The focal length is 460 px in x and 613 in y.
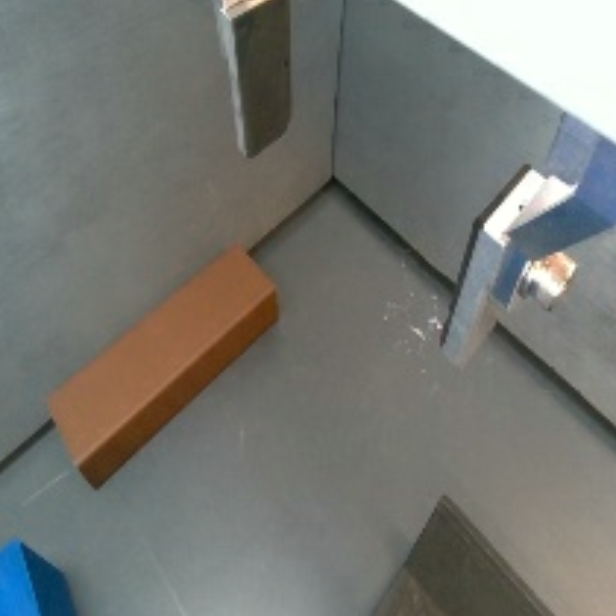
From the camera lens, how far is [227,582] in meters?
0.26

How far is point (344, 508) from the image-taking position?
0.28 metres

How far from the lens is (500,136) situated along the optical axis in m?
0.33

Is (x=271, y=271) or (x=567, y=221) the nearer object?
(x=567, y=221)

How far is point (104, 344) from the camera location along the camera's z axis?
12.60 inches

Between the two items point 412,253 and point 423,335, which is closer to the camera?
point 423,335

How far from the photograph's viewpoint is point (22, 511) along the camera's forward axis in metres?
0.29

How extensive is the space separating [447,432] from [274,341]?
0.13 m

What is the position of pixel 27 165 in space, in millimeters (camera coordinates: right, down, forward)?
(-177, -68, 295)

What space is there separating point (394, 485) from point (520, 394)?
0.10 meters

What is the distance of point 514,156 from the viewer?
328 millimetres

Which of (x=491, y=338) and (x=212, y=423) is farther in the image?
(x=491, y=338)

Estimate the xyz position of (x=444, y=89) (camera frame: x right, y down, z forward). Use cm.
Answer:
(10.7, -12.8, 35.7)

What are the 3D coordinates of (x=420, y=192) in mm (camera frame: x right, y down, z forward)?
(90, -69, 364)

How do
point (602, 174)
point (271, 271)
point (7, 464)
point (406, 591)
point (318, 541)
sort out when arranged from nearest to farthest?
point (602, 174)
point (406, 591)
point (318, 541)
point (7, 464)
point (271, 271)

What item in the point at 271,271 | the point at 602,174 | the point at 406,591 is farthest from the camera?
the point at 271,271

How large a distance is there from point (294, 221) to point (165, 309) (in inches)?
5.06

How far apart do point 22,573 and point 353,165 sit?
31.2 centimetres

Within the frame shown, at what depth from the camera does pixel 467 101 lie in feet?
1.14

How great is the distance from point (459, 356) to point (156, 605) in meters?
0.21

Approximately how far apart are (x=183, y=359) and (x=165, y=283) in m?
0.06

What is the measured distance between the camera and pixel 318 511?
28.1 cm

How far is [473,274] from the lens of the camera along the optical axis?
0.386 feet
